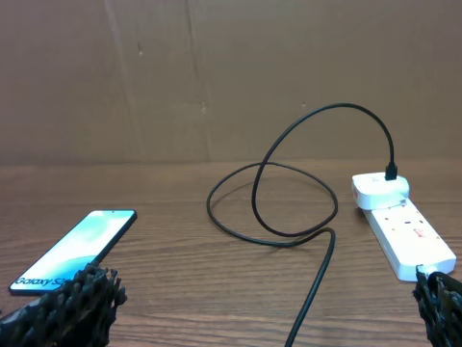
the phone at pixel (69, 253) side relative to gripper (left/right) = left
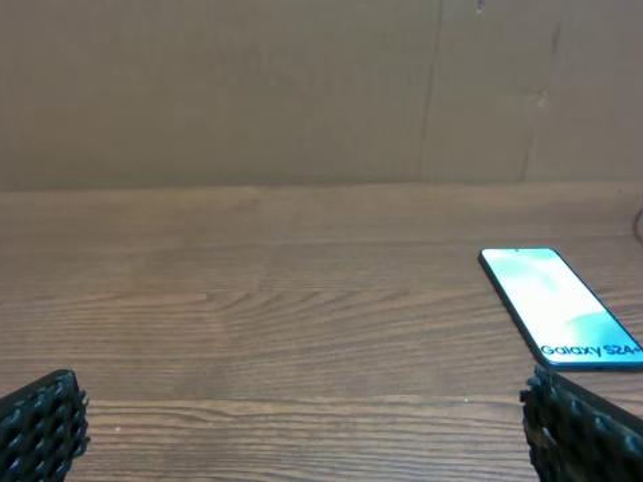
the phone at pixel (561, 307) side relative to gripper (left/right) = right
